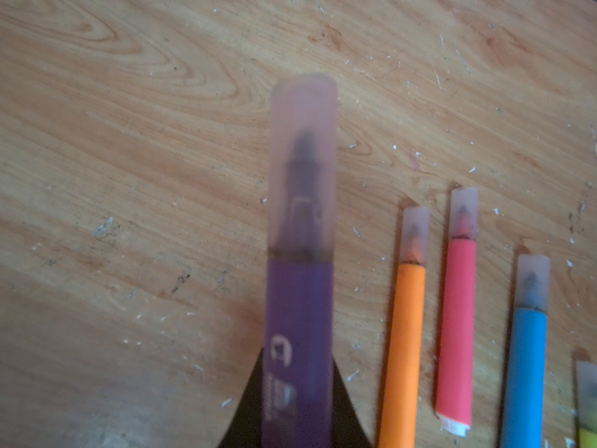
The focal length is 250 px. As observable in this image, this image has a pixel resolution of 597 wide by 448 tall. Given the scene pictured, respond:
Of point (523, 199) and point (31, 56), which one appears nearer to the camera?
point (31, 56)

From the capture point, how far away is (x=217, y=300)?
134mm

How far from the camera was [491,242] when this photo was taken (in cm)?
18.3

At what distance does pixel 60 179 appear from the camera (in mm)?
131

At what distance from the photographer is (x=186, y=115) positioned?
15.6 centimetres

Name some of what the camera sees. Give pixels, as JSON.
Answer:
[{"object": "purple pen", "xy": [299, 329]}]

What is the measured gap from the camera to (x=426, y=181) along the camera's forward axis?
18.4 centimetres

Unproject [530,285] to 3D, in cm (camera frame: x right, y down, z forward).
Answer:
(14.8, 3.7, 16.8)

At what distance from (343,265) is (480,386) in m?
0.10

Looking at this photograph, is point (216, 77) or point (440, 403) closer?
point (440, 403)

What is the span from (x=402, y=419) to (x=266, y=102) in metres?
0.19

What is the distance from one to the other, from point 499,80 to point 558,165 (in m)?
0.09

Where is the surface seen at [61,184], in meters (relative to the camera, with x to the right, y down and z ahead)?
(-0.129, -0.020, 0.131)

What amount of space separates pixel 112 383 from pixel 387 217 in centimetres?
17.1

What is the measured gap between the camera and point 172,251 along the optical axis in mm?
135

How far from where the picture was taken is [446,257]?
0.17 metres

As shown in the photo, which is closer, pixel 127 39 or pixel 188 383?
pixel 188 383

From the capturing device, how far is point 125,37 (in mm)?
160
